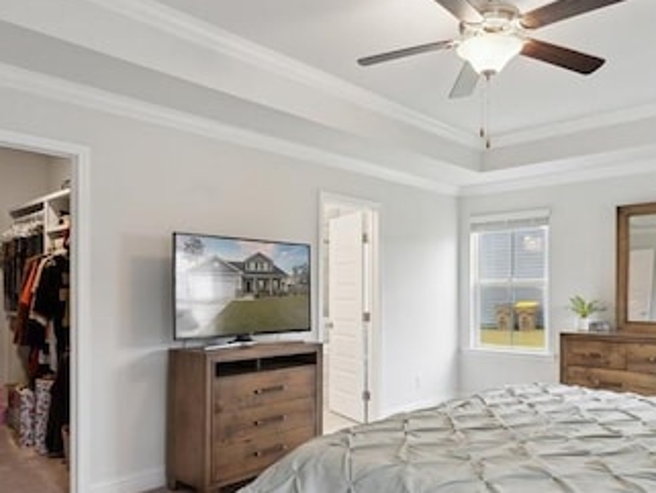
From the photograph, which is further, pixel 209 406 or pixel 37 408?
pixel 37 408

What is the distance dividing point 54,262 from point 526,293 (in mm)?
4060

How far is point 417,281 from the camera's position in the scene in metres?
5.65

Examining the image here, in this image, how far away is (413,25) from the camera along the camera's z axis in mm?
3032

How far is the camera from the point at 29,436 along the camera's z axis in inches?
182

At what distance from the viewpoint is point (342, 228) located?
558 cm

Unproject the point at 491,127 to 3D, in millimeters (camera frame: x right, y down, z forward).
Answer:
(1343, -958, 4874)

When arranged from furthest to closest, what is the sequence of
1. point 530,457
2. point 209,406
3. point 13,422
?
point 13,422 > point 209,406 > point 530,457

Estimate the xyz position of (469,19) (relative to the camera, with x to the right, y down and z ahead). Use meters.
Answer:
(0.54, -0.86, 2.31)

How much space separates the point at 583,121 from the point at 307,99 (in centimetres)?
223

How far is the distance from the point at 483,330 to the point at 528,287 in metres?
0.68

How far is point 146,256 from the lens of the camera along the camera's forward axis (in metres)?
3.71

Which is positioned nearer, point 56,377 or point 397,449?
point 397,449

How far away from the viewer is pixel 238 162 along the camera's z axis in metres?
4.21

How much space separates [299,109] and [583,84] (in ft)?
6.08

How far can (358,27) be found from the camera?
3.07 metres

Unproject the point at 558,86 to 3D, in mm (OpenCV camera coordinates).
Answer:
(1524, -1040, 3918)

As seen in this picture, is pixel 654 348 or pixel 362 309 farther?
pixel 362 309

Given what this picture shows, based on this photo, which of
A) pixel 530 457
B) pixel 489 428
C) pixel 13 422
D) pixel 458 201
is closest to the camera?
pixel 530 457

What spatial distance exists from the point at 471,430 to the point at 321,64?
7.56 ft

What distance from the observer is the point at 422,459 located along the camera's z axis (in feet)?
5.98

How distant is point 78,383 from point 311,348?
1.44 metres

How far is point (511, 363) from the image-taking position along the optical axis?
18.3ft
